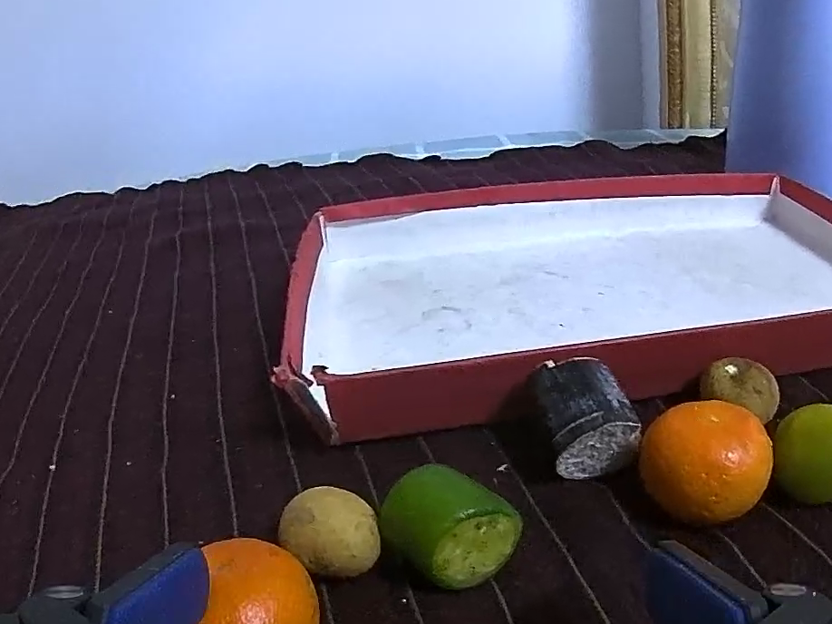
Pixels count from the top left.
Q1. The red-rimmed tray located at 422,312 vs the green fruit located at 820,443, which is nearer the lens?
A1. The green fruit

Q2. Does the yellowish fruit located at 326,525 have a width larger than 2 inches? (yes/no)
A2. No

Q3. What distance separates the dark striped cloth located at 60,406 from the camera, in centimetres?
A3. 28.8 centimetres

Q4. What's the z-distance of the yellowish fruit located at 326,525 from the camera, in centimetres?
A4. 18.5 centimetres

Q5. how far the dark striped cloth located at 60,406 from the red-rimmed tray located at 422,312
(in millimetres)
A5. 184 millimetres

